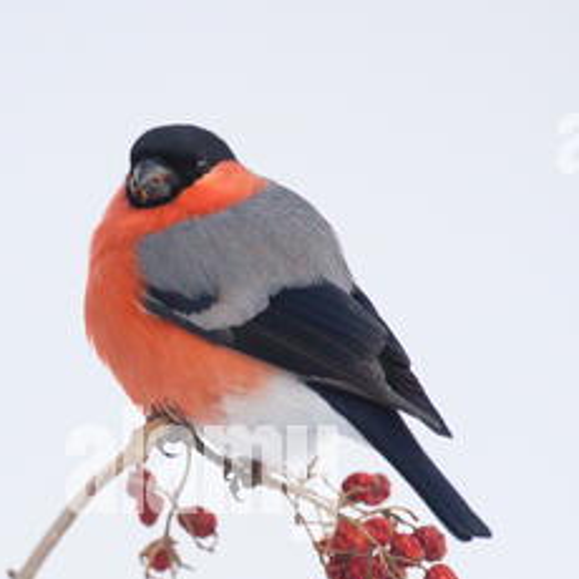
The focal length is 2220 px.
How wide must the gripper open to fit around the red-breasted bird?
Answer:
Width-wise, the red-breasted bird comes in at 3.1 inches.
